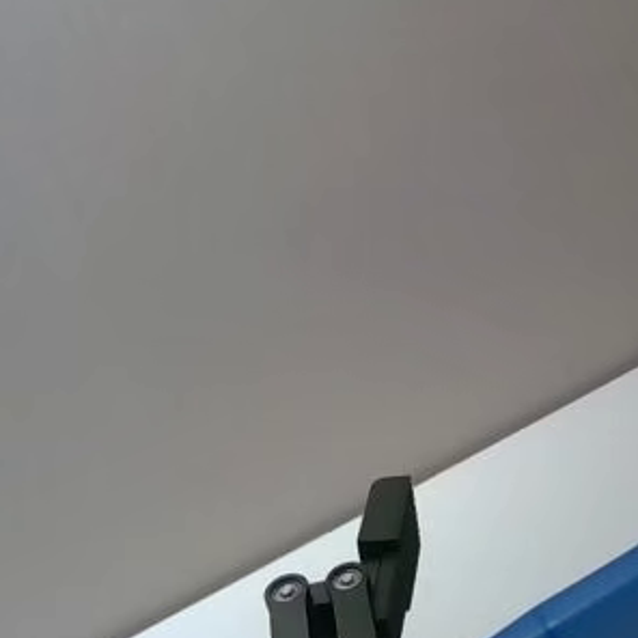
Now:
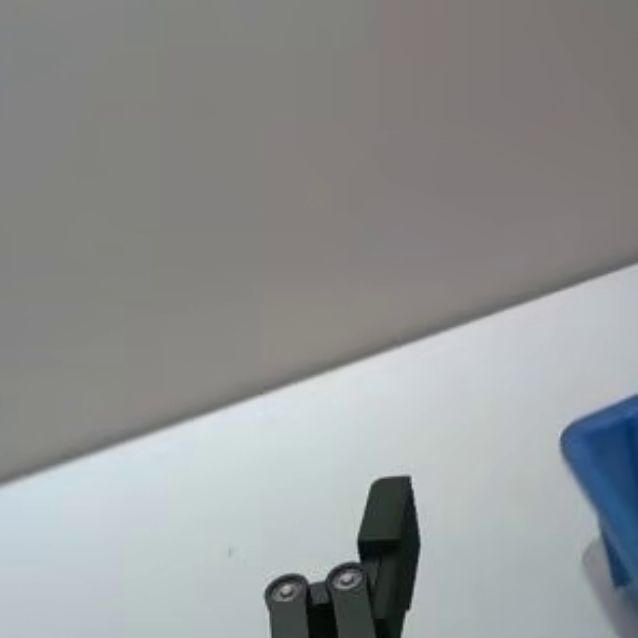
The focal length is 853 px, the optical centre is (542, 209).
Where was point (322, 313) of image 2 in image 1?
[188, 538]
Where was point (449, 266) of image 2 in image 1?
[325, 463]
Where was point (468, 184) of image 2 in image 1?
[335, 375]
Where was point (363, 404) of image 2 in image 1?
out of view
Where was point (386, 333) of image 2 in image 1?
[264, 546]
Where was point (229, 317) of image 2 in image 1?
[81, 562]
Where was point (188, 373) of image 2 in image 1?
[38, 634]
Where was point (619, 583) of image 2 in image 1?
out of view
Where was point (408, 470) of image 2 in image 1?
out of view
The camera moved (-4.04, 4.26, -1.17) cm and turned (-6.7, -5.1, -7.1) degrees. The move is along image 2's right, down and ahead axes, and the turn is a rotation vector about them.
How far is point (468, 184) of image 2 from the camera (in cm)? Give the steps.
Same point in image 1: (335, 375)
Lens distortion: small
Corrected for the turn = (335, 375) rotated by (6.7, 5.1, 7.1) degrees = (404, 250)
Parallax in y = 250 − 184 = 66 px
Pixels from centre = 250 − 209 = 41 px
Depth = (focal length × move down − pixels from centre × move ahead) ÷ parallax = (853 × 4.26 − 41 × (-1.17)) ÷ 66 = (3633.78 − (-47.97)) ÷ 66 = 3681.75 ÷ 66 = 55.8 cm
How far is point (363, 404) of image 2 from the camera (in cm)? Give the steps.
Same point in image 1: out of view, so can't triangulate
Depth ≈ 50.1 cm
